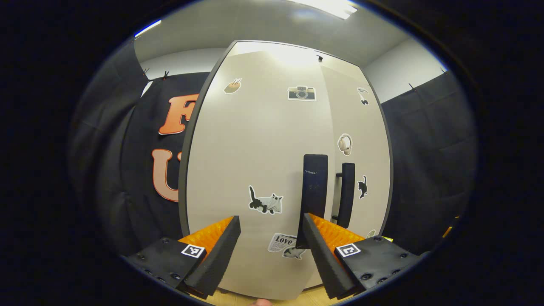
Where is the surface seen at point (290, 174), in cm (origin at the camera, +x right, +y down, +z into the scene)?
(3.3, 3.6, 21.6)

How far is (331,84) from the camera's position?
291 mm

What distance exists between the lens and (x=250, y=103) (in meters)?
0.24

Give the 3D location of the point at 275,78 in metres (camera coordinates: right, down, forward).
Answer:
(0.011, -0.193, 0.262)

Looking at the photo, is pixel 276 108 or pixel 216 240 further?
pixel 276 108

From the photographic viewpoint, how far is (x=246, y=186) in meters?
0.21

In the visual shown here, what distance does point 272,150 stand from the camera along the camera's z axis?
8.87 inches

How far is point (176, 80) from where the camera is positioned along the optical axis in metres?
0.65

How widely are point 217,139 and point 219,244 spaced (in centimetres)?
19.2

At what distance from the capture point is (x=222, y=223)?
120 millimetres

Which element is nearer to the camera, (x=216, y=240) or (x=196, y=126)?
(x=216, y=240)

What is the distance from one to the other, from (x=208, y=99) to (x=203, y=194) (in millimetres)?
213

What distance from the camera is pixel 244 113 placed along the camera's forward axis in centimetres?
24.0

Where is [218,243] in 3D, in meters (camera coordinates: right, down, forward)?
(-0.042, 0.081, 0.081)

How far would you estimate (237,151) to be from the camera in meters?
0.23

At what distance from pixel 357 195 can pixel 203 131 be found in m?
0.34

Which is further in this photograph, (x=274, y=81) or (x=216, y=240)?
(x=274, y=81)

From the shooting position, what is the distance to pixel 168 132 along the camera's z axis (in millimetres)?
582

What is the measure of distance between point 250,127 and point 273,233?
0.21m

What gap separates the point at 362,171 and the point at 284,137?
193mm

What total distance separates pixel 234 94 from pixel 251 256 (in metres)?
0.37
